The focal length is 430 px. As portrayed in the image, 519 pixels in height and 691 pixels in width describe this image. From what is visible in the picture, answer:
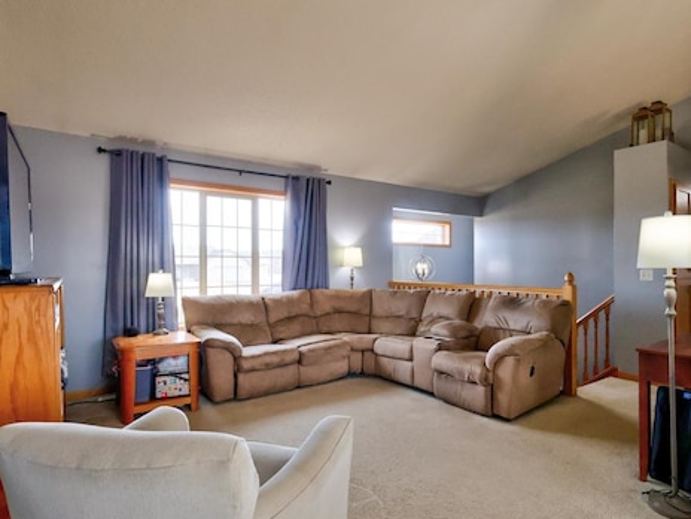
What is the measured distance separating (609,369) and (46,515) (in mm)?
5181

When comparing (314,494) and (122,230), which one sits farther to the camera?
(122,230)

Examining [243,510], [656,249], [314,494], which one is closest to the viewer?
[243,510]

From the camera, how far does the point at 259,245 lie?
5150mm

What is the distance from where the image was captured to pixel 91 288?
4148 millimetres

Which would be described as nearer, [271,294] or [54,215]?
[54,215]

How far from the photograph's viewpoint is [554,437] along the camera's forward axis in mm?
2828

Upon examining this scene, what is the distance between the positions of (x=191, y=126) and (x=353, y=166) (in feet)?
6.34

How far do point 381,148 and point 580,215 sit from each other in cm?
297

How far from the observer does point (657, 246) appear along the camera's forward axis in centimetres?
200

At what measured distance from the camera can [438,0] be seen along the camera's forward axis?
3002 mm

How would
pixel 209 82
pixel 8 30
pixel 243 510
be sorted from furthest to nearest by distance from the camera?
pixel 209 82 → pixel 8 30 → pixel 243 510

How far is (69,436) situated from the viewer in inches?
42.2

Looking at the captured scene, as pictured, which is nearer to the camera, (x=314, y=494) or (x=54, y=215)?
(x=314, y=494)

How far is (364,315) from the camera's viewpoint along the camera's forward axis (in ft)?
16.7

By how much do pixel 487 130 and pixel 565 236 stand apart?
210cm

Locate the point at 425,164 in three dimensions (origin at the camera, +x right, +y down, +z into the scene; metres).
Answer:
(1.06, -1.23, 5.55)

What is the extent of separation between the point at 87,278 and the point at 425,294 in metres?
3.28

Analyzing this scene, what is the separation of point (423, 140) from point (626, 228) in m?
2.50

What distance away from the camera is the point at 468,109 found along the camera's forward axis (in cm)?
442

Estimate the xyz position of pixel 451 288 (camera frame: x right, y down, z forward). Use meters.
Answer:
(1.30, 0.35, 5.08)

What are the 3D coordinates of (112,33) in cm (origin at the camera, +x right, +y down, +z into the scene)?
(-151, -148, 305)

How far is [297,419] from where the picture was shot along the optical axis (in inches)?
133
